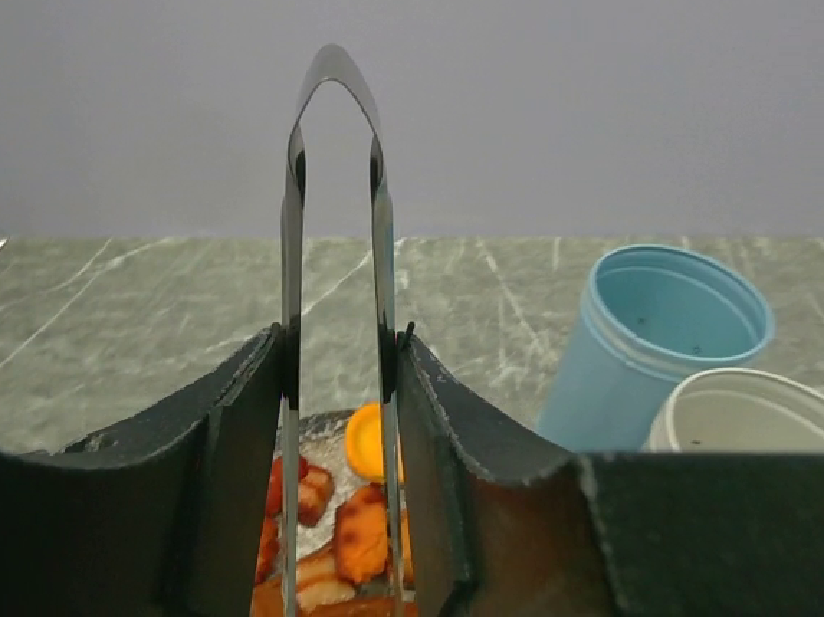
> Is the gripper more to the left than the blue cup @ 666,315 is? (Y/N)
Y.
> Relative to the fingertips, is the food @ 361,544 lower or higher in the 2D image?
Lower.
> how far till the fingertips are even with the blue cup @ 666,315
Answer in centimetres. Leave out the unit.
15.6
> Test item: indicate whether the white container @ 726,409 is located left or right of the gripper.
right
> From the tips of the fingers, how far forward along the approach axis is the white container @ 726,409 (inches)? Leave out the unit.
2.5
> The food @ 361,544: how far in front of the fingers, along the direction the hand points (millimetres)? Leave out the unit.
9
